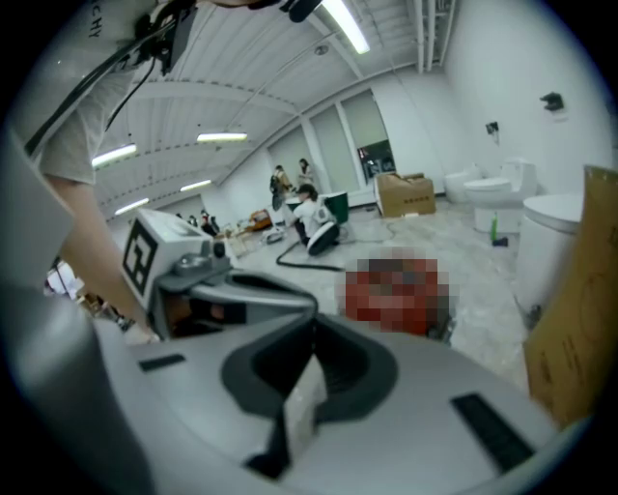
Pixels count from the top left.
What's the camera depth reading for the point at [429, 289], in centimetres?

24.9 centimetres.

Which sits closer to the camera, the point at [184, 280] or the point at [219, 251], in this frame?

The point at [184, 280].

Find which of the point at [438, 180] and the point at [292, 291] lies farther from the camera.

The point at [438, 180].

